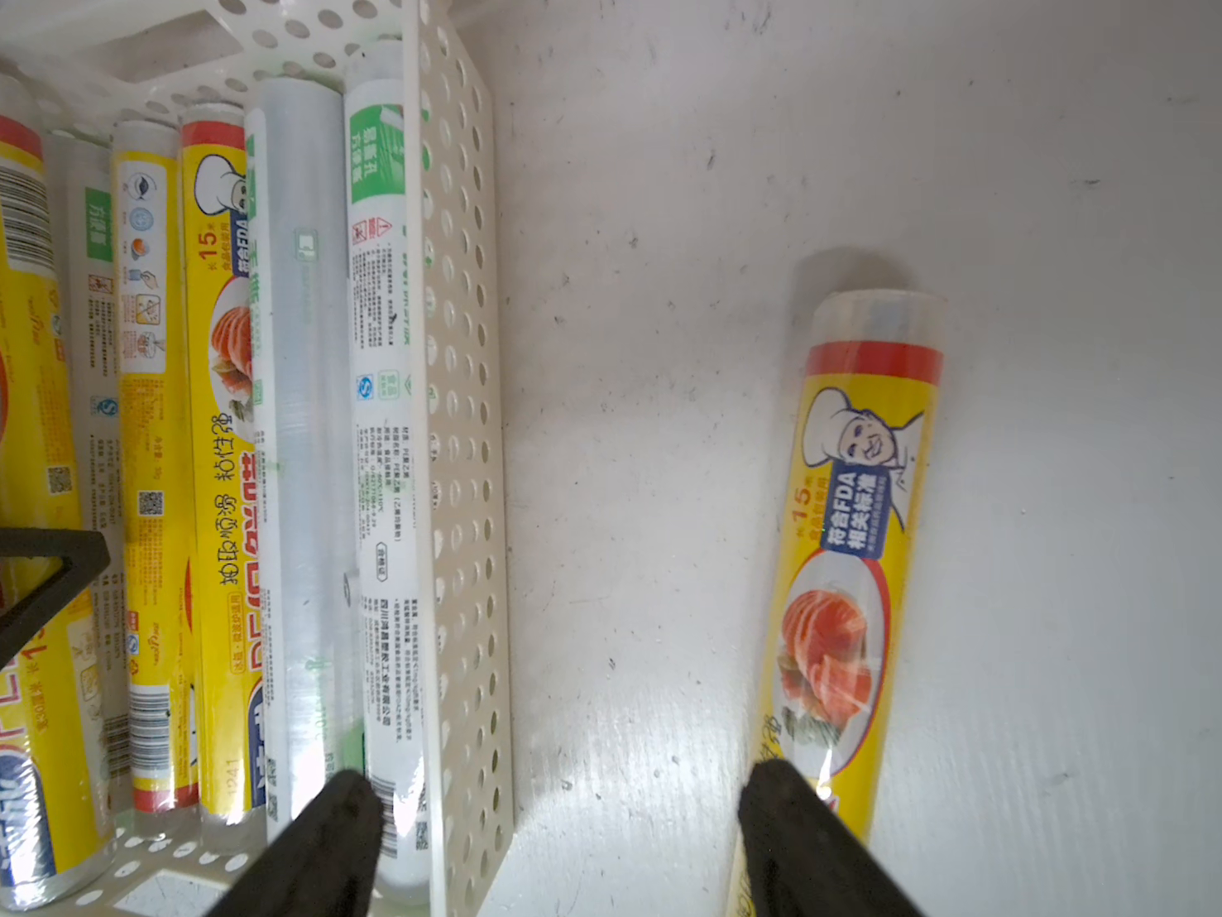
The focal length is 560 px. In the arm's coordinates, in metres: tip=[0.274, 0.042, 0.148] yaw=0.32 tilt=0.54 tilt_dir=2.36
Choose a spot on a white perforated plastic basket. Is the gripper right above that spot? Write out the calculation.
White perforated plastic basket: pixel (104, 60)
Going straight down, the gripper lands at: (636, 624)
Gap right in the image ~ -0.212 m
Gap up in the image ~ 0.215 m
Image right, in the arm's axes = (cos(yaw), sin(yaw)) = (cos(0.32), sin(0.32)) = (0.949, 0.315)
Image up, in the arm's axes = (-sin(yaw), cos(yaw)) = (-0.315, 0.949)
Move = gap right * image right + gap up * image up = -0.212 * (0.949, 0.315) + 0.215 * (-0.315, 0.949) = (-0.269, 0.137) m
New position = tip + move = (0.274, 0.042) + (-0.269, 0.137) = (0.005, 0.179) m
Length of the move = sqrt((-0.269)**2 + 0.137**2) = 0.302 m
Lined up (within 0.02 m)? 0.302 >= 0.02, so no
